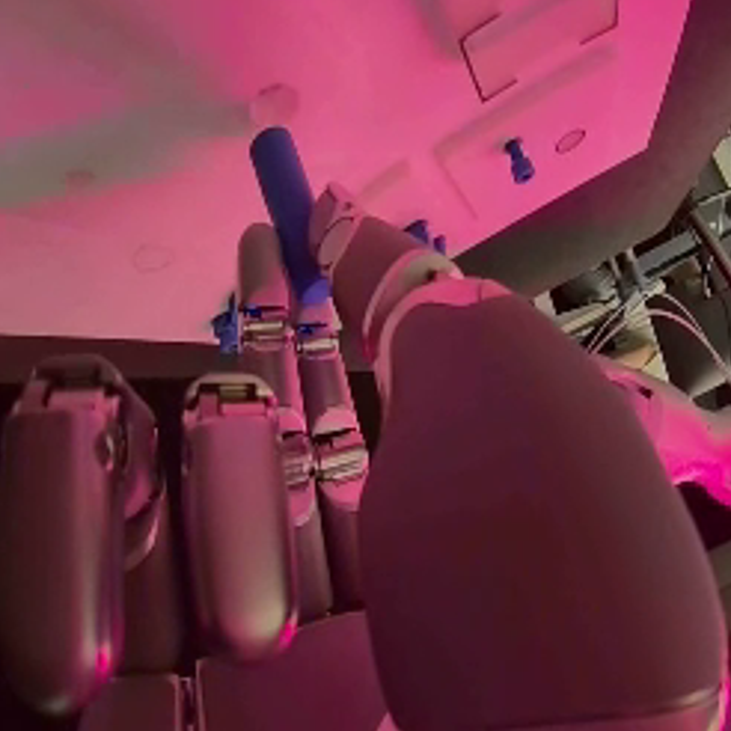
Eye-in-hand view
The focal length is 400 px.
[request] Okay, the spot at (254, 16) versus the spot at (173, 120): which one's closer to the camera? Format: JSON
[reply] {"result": "spot at (254, 16)"}
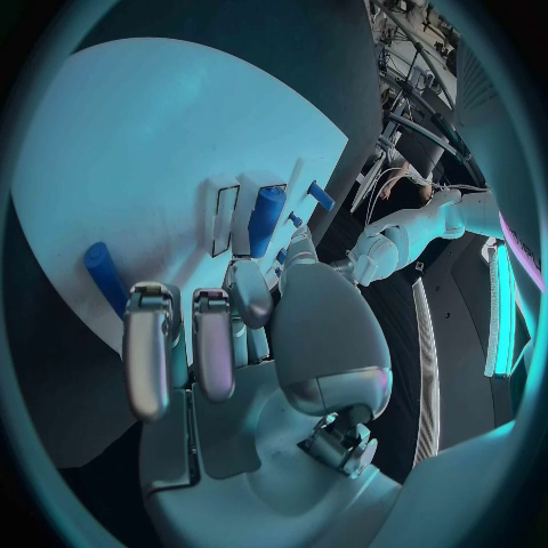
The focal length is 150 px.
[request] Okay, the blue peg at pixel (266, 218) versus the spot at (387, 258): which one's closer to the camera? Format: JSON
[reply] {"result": "blue peg at pixel (266, 218)"}
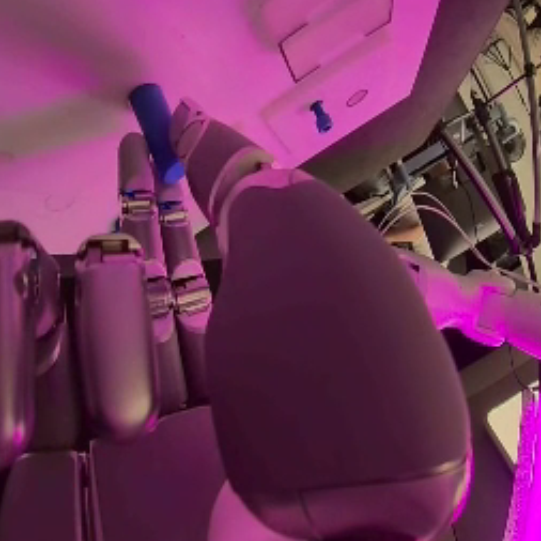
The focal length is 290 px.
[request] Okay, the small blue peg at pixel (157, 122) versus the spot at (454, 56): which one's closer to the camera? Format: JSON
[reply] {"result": "small blue peg at pixel (157, 122)"}
